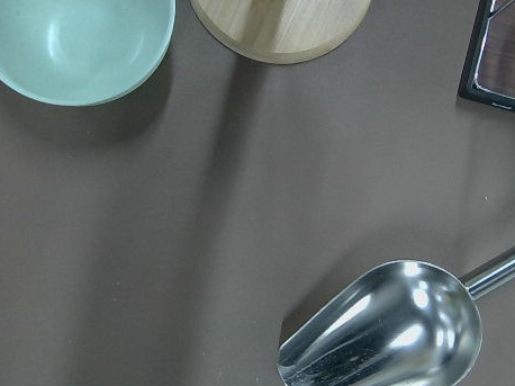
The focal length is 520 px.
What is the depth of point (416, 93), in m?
0.41
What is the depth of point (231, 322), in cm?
39.1
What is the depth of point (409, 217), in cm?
40.4
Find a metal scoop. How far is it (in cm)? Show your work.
Location: (385, 342)
Edge pixels: (421, 261), (463, 377)
Size in the image = √((463 − 421)² + (377 − 261)²) = 123 px
Physical size ≈ 8.4 cm
Depth = focal length × physical size / size in the image = 520 × 8.4 / 123 = 35.5 cm
